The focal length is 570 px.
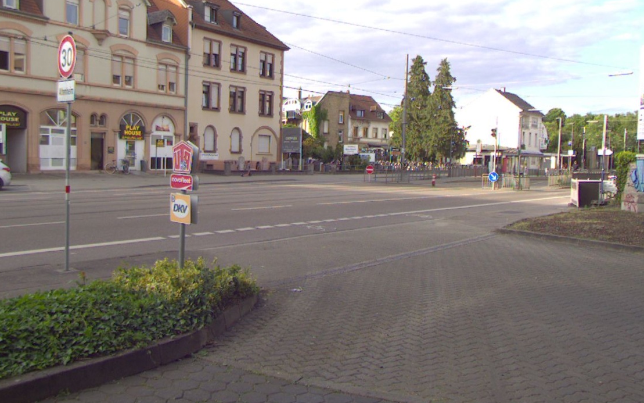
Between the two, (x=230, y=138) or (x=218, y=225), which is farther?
(x=230, y=138)

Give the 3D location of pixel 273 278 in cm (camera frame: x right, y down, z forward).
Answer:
(-73, 108, 832)

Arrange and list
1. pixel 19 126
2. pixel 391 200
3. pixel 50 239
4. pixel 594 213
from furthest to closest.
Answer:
pixel 19 126 → pixel 391 200 → pixel 594 213 → pixel 50 239

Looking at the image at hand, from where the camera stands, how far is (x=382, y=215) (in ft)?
58.8

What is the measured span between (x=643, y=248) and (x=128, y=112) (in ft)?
115

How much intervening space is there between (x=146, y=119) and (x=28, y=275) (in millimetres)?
35008

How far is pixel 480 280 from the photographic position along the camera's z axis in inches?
332

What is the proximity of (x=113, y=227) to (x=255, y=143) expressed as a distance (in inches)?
1539

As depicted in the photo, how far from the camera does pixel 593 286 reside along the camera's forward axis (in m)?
7.78

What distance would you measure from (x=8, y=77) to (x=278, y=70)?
26.0 meters

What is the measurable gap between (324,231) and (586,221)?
6.04 meters

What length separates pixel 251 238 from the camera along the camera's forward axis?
1205 cm

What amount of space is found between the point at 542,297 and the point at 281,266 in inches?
153

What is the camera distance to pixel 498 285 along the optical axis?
7998 millimetres

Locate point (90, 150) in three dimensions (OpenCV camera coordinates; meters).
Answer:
(-15.77, -3.35, 37.34)

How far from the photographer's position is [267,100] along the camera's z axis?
172 ft

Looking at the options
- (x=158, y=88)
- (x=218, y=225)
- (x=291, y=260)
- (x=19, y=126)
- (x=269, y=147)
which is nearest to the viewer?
(x=291, y=260)

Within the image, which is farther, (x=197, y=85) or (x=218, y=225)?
(x=197, y=85)

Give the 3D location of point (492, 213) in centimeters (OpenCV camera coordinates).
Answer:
(533, 36, 1886)

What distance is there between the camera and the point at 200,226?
1371cm

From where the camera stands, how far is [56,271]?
7.76 metres

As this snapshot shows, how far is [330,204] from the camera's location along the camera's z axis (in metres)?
20.3
